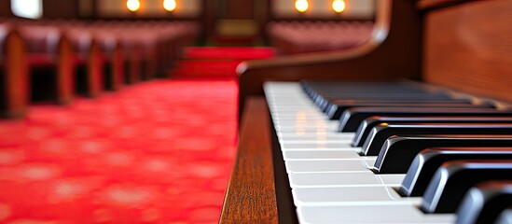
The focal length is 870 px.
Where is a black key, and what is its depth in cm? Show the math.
Position in the image: (403, 104)
Opposite edges: (328, 109), (492, 105)
Apparent size = sqrt((492 - 328)^2 + (109 - 105)^2) = 164 px
Physical size: about 9.0 cm
Distance = focal length * physical size / apparent size = 870 * 9.0 / 164 = 47.7 cm
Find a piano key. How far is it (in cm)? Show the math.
Position in the image: (342, 103)
Opposite edges: (320, 108), (491, 105)
Apparent size = sqrt((491 - 320)^2 + (108 - 105)^2) = 171 px
Physical size: about 9.5 cm
Distance = focal length * physical size / apparent size = 870 * 9.5 / 171 = 48.3 cm
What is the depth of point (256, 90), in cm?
57.0
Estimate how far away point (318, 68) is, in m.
0.57
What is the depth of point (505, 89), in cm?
49.4
